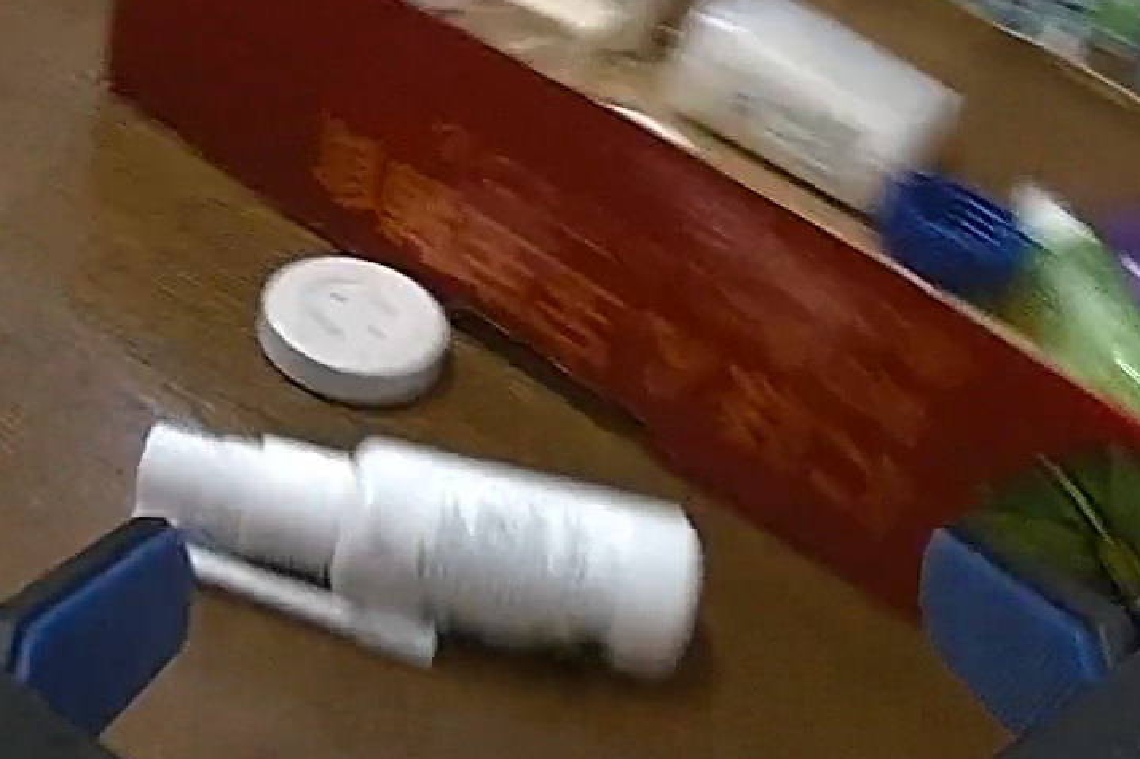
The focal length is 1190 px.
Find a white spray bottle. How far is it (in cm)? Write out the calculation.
Location: (466, 546)
Opposite edges: (134, 492), (696, 615)
Size in the image = sqrt((696 - 134)^2 + (615 - 492)^2) = 575 px
Actual size ≈ 9.9 cm
Distance = focal length * actual size / size in the image = 1190 * 9.9 / 575 = 20.5 cm
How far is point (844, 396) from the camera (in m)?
0.227
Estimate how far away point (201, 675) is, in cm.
18.0
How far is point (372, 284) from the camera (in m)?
0.265
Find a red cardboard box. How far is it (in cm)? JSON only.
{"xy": [562, 219], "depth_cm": 24.9}
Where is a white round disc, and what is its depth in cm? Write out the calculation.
Location: (349, 330)
Opposite edges: (256, 308), (448, 356)
Size in the image = sqrt((448 - 256)^2 + (356 - 308)^2) = 198 px
Actual size ≈ 4.3 cm
Distance = focal length * actual size / size in the image = 1190 * 4.3 / 198 = 25.8 cm
